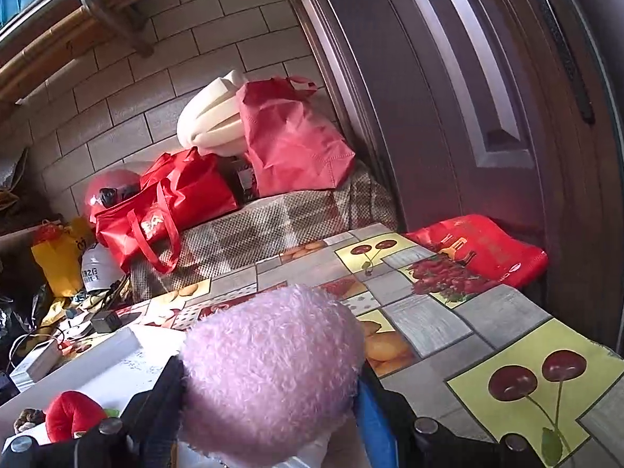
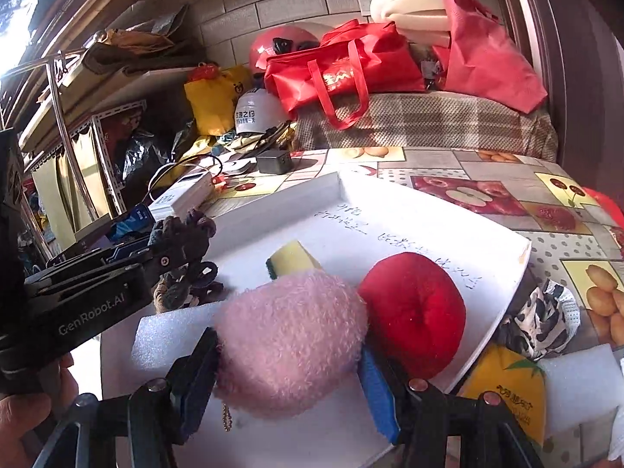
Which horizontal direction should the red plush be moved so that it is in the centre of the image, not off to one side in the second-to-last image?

right

